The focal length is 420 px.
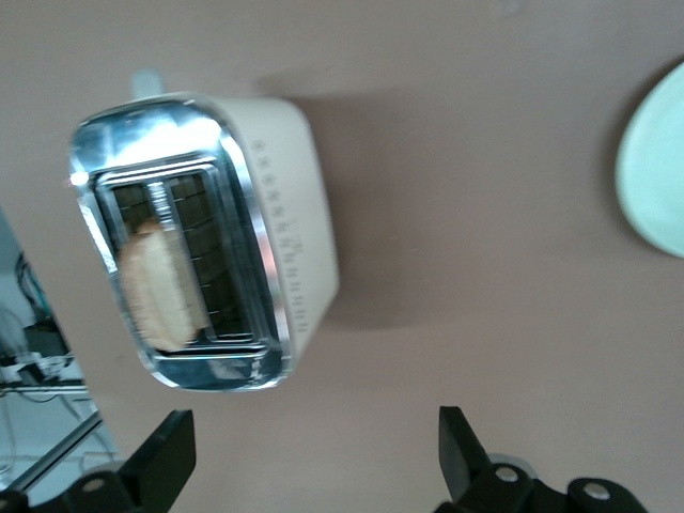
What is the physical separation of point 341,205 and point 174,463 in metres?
0.366

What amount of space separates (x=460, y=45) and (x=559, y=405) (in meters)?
0.426

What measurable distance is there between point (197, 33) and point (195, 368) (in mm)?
348

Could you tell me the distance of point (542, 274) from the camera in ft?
1.480

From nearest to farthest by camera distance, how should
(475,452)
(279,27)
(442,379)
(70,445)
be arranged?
(475,452), (279,27), (442,379), (70,445)

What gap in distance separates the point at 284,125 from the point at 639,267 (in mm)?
388

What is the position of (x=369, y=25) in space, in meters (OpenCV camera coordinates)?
(0.023, -0.231, 0.403)

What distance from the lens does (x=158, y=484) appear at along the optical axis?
122mm

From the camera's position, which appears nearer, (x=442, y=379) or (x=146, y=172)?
(x=146, y=172)

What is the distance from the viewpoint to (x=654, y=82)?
370 mm

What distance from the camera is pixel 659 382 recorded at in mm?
465

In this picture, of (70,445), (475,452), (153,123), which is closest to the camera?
(475,452)

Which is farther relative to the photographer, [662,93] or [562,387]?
[562,387]

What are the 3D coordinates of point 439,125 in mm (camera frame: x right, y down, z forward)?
(96, -138, 421)

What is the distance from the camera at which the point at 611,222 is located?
1.372ft

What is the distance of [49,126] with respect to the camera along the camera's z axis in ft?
1.689

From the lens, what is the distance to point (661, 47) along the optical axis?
14.21 inches

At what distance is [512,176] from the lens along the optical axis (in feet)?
1.390

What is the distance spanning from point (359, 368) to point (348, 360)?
0.017m

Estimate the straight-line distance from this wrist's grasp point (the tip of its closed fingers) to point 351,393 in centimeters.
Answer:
41.7

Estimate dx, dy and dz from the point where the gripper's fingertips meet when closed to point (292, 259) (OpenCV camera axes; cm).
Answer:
(-3.4, -6.4, 18.5)

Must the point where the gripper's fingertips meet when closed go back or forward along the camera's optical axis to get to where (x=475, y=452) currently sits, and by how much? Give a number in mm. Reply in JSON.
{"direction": "back", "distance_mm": 48}

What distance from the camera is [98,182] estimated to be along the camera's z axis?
1.033 feet

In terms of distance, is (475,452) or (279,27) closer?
(475,452)

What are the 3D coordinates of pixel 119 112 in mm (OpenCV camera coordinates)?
(-162, -106, 295)

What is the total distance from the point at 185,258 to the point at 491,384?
1.282ft

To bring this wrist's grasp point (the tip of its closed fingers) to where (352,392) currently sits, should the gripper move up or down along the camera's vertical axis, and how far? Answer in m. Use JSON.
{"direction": "down", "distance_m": 0.117}
